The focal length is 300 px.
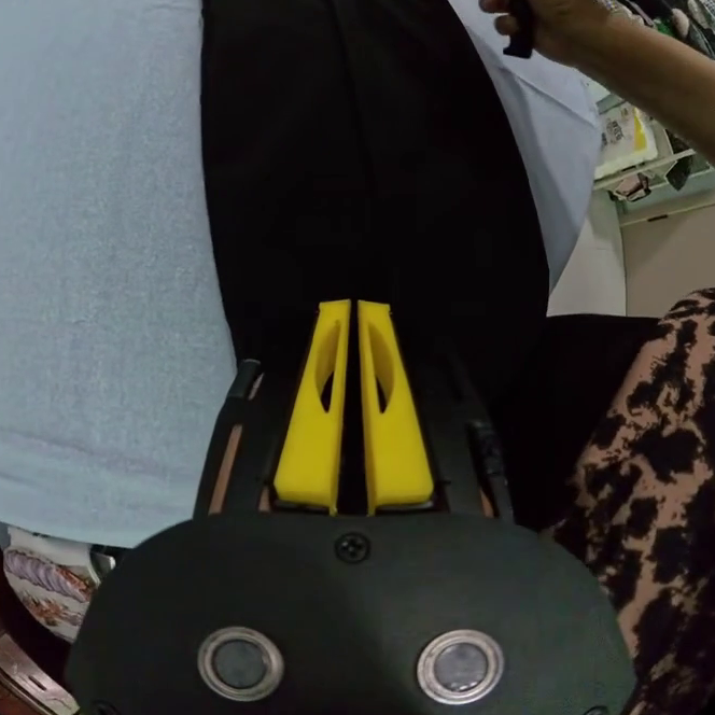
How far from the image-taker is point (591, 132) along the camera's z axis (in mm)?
227

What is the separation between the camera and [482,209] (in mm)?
179

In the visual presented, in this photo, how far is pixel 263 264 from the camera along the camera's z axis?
15.1cm

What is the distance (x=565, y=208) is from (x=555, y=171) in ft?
0.12

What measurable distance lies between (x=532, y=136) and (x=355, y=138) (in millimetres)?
185

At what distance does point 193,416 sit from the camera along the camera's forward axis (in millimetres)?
157

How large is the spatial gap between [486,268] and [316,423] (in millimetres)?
163

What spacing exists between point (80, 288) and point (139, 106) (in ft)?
0.40

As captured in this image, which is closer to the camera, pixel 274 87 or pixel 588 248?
pixel 274 87

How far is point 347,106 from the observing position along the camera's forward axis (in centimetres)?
14.6

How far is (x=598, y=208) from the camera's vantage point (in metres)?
1.38

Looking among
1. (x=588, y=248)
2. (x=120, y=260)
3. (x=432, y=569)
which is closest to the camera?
(x=432, y=569)

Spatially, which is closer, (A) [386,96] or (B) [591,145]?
(A) [386,96]

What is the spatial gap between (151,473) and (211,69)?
25.7 cm

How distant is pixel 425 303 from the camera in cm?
17.6

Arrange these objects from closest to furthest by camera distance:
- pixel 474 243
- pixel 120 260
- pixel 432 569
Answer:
1. pixel 432 569
2. pixel 120 260
3. pixel 474 243

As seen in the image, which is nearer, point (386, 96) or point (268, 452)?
point (268, 452)

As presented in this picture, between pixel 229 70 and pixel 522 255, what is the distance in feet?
0.79

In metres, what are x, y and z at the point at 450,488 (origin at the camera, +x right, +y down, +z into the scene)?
(0.021, 0.031, 0.066)

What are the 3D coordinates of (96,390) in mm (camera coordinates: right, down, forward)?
(-151, 25, 137)

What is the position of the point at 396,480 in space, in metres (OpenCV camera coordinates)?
(0.009, 0.029, 0.069)

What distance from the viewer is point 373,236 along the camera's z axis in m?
0.16

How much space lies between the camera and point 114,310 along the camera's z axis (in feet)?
0.44
